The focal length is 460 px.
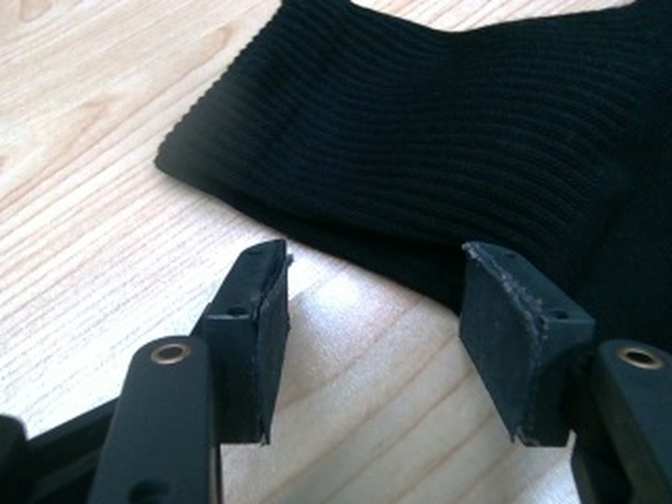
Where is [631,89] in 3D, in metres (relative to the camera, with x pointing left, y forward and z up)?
(-0.070, 0.108, 0.039)

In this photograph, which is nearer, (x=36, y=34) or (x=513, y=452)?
(x=513, y=452)

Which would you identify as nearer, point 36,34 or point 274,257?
point 274,257

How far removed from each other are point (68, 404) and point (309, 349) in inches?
2.24

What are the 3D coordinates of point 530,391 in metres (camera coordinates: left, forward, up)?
(-0.030, 0.070, -0.021)

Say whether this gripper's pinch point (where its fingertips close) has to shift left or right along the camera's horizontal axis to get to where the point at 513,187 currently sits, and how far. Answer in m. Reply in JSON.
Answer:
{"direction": "right", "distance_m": 0.026}

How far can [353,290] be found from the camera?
0.375 ft

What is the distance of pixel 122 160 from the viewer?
0.13 m

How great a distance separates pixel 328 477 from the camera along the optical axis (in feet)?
0.32

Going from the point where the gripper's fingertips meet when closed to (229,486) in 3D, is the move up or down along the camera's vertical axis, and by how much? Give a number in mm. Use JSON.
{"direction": "down", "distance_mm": 42}

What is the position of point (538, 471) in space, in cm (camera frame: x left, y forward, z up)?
(-4.3, 9.6, -4.6)

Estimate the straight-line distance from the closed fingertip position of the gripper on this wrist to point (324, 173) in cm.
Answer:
3.1

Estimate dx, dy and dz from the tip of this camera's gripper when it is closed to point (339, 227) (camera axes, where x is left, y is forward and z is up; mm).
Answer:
(8, 1, 14)

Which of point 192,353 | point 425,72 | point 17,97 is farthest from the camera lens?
point 17,97

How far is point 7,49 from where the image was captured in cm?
15.4

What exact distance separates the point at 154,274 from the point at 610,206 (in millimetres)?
108

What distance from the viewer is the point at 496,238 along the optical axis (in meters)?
0.09

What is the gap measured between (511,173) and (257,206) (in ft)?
0.21

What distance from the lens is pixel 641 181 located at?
3.96 inches

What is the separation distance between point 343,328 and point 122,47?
12.3 cm

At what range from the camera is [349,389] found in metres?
0.10

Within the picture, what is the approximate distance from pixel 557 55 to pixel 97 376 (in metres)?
0.14

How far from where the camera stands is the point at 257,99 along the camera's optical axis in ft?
0.41

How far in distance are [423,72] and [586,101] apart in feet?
0.13

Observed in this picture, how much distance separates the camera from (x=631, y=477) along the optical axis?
5.2 cm

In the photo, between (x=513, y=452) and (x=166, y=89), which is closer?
(x=513, y=452)

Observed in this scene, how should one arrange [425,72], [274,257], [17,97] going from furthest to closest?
[17,97] > [425,72] > [274,257]
